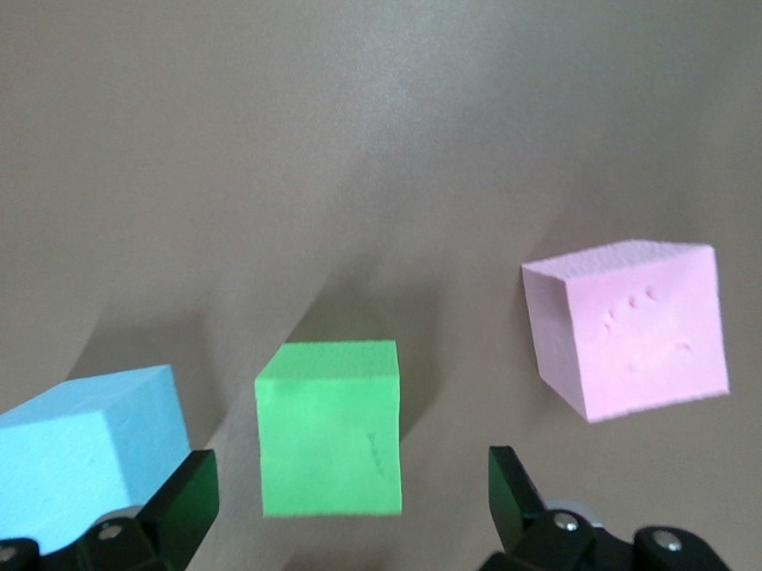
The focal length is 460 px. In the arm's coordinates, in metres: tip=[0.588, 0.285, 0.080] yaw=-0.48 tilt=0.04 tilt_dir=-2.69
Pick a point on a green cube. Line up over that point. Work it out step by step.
Green cube: at (328, 427)
Where the gripper would land: (357, 425)
Error right in the picture ≈ -0.012 m
Error up in the picture ≈ -0.001 m
Picture right, in the arm's axes = (cos(yaw), sin(yaw)) = (cos(-0.48), sin(-0.48)) = (0.887, -0.462)
Picture up, in the arm's axes = (-sin(yaw), cos(yaw)) = (0.462, 0.887)
Move = error right * picture right + error up * picture up = -0.012 * (0.887, -0.462) + (-0.001) * (0.462, 0.887) = (-0.011, 0.005) m
Goal = tip + move = (0.588, 0.285) + (-0.011, 0.005) = (0.577, 0.290) m
Length of the move = sqrt((-0.011)^2 + 0.005^2) = 0.012 m
Lined up before the move (within 0.02 m)? 0.012 < 0.02, so yes
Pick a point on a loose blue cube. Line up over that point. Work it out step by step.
Loose blue cube: at (85, 446)
Where the gripper would land: (357, 425)
Error right in the picture ≈ -0.114 m
Error up in the picture ≈ -0.009 m
Picture right, in the arm's axes = (cos(yaw), sin(yaw)) = (cos(-0.48), sin(-0.48)) = (0.887, -0.462)
Picture up, in the arm's axes = (-sin(yaw), cos(yaw)) = (0.462, 0.887)
Move = error right * picture right + error up * picture up = -0.114 * (0.887, -0.462) + (-0.009) * (0.462, 0.887) = (-0.105, 0.045) m
Goal = tip + move = (0.588, 0.285) + (-0.105, 0.045) = (0.483, 0.330) m
Length of the move = sqrt((-0.105)^2 + 0.045^2) = 0.114 m
Lined up before the move (within 0.02 m)? 0.114 >= 0.02, so no
